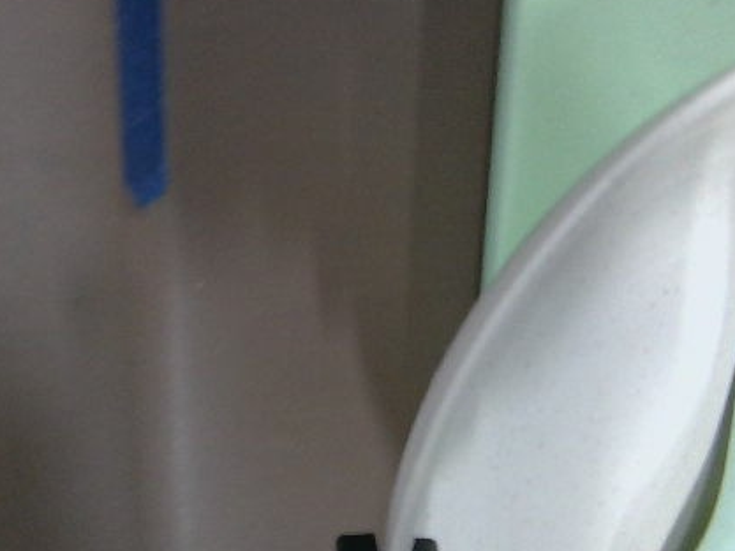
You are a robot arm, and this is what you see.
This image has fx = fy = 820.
In three-dimensional space, how far apart are the point at (573, 425) and the point at (356, 500), in centimeters? Digits only.
8.4
Find which of the point at (644, 470) and the point at (556, 139) lies farther from the camera.
point at (556, 139)
Give the depth of the point at (356, 500) relative to the camera. Report lengths in centimeters. Digits only.
23.5
Distance, the point at (727, 499) to the point at (469, 504), in centimeters? Digits only.
6.1
Does the camera see the point at (469, 504) from a shorter distance than the point at (217, 46)?
Yes
How much distance lies between the point at (556, 139) and the point at (217, 46), point to point, in centimeters? Digits only.
9.8
Find the depth of the point at (727, 499). Report lengths in centimeters. Digits only.
18.5
How much distance separates the camera from the point at (573, 425), in centimeters? Digits only.
17.3
